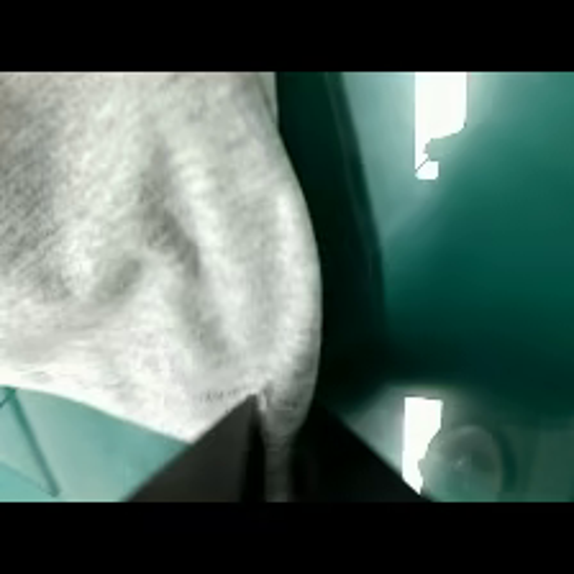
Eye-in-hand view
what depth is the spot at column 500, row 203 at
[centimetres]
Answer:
about 10.3 centimetres
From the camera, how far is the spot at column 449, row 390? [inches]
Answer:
about 5.2 inches
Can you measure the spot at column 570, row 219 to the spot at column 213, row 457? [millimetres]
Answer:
about 79 millimetres
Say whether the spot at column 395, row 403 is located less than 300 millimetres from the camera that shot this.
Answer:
yep
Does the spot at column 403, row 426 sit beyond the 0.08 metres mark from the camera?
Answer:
yep
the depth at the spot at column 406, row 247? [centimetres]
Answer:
about 11.8 centimetres
